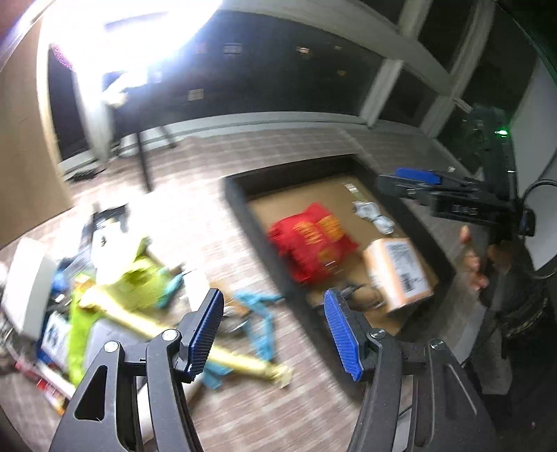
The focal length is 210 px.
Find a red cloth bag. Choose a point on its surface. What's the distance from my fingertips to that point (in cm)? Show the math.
Where the fingertips would meet: at (274, 291), depth ≈ 13.1 cm
Red cloth bag: at (312, 239), depth ≈ 28.2 cm
Ahead = object depth - fingertip depth = 28.2 - 13.1 = 15.1 cm
Right of the fingertips ≈ 5.0 cm
Down from the fingertips ≈ -3.0 cm
Distance = √(ahead² + right² + down²) = √(15.1² + 5.0² + (-3.0)²) = 16.2 cm
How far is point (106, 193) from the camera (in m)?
0.304
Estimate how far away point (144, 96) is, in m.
0.249
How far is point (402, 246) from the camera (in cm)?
30.5
